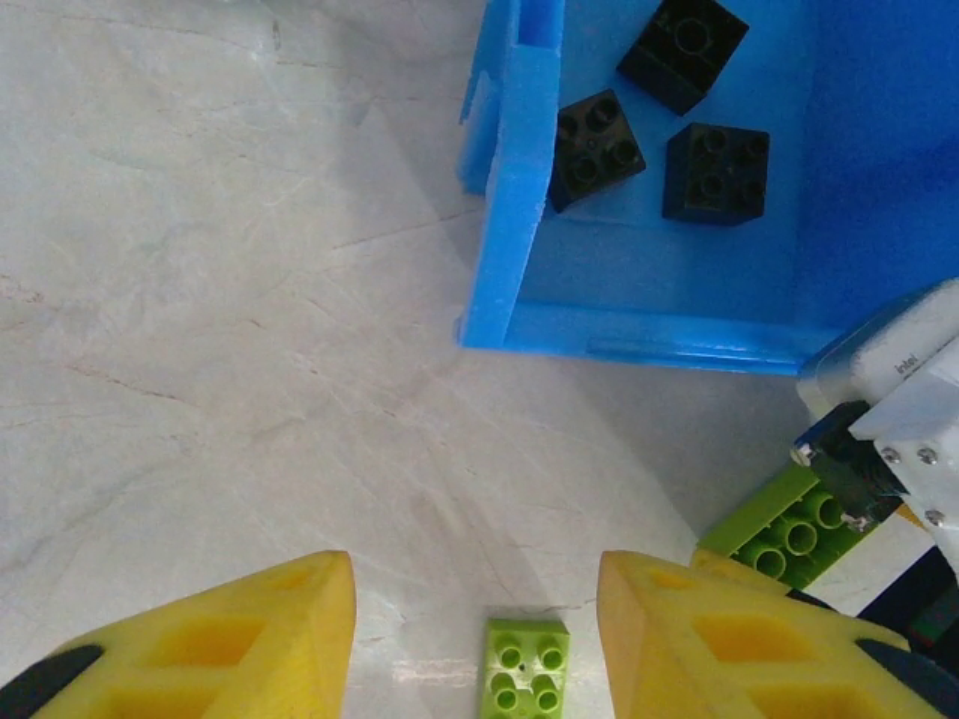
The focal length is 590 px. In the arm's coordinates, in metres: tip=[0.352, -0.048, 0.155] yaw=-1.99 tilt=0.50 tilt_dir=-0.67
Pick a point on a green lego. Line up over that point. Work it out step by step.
Green lego: pixel (525, 677)
Where the gripper would land: (425, 463)
Offset right in the image ~ 0.038 m
Offset up in the image ~ -0.082 m
Image right, in the arm's axes = (cos(yaw), sin(yaw)) = (cos(-1.99), sin(-1.99)) = (-0.407, -0.913)
Image up, in the arm's axes = (-sin(yaw), cos(yaw)) = (0.913, -0.407)
Move = offset right * image right + offset up * image up = 0.038 * (-0.407, -0.913) + (-0.082) * (0.913, -0.407) = (-0.090, -0.001) m
Target = tip + move = (0.352, -0.048) + (-0.090, -0.001) = (0.262, -0.049) m
Distance to move = sqrt((-0.090)**2 + (-0.001)**2) = 0.090 m
Already lined up (within 0.02 m)? 0.090 >= 0.02, so no
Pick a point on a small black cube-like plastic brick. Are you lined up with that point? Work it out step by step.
Small black cube-like plastic brick: pixel (597, 150)
Where the gripper would land: (425, 463)
Offset right in the image ~ 0.060 m
Offset up in the image ~ 0.114 m
Image right, in the arm's axes = (cos(yaw), sin(yaw)) = (cos(-1.99), sin(-1.99)) = (-0.407, -0.913)
Image up, in the arm's axes = (-sin(yaw), cos(yaw)) = (0.913, -0.407)
Move = offset right * image right + offset up * image up = 0.060 * (-0.407, -0.913) + 0.114 * (0.913, -0.407) = (0.080, -0.101) m
Target = tip + move = (0.352, -0.048) + (0.080, -0.101) = (0.432, -0.149) m
Distance to move = sqrt(0.080**2 + (-0.101)**2) = 0.129 m
Lined up (within 0.02 m)? 0.129 >= 0.02, so no
